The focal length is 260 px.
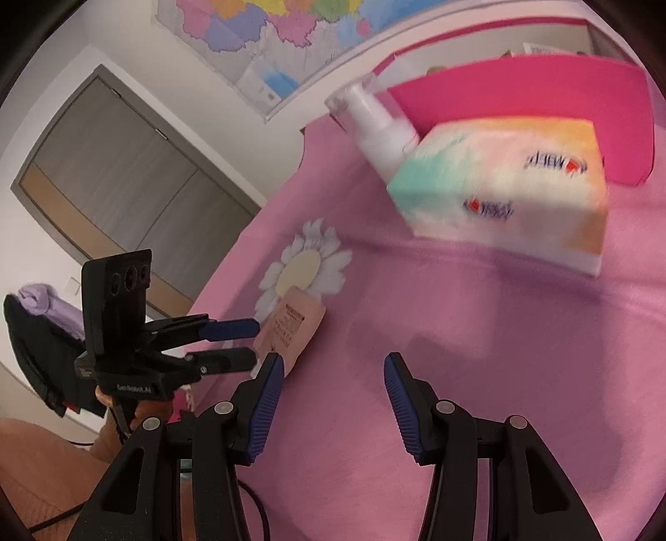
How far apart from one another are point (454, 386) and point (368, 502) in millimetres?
74

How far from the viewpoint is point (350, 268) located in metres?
0.211

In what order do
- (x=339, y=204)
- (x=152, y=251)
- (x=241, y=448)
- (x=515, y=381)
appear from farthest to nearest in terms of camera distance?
(x=152, y=251) → (x=339, y=204) → (x=515, y=381) → (x=241, y=448)

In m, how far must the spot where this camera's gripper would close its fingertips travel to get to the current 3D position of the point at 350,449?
0.051

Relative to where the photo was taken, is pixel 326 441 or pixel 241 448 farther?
pixel 326 441

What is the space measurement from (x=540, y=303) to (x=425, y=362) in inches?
2.74

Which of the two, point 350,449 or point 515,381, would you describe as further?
point 350,449

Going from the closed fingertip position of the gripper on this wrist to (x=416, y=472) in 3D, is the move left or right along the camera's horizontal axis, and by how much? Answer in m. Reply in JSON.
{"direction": "right", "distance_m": 0.037}

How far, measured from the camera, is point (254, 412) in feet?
0.254

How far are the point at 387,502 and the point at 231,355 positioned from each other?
135 mm

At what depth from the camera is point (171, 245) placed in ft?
3.853

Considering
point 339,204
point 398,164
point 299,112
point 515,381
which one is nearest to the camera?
point 515,381

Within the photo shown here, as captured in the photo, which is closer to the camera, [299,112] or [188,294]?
[299,112]

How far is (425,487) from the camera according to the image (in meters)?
0.087

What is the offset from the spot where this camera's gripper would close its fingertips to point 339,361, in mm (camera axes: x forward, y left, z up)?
(35, -2, -9)

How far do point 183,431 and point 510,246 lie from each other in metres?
0.167

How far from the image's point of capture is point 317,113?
0.506 m

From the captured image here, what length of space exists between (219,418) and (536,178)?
0.152 m

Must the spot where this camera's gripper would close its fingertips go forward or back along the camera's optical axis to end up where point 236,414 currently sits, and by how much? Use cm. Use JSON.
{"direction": "back", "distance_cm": 5.4}

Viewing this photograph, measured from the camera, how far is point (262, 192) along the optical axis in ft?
4.393

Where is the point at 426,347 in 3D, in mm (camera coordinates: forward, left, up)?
(131, -50, -30)

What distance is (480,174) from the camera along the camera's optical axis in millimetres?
98

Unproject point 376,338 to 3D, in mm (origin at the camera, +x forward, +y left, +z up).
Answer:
(156, -26, -28)

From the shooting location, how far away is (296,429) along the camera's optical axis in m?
0.153

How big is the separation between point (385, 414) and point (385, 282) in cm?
9.0

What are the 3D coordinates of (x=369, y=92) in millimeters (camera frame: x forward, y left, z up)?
(133, -23, 135)

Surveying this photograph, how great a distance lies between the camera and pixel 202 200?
120.8cm
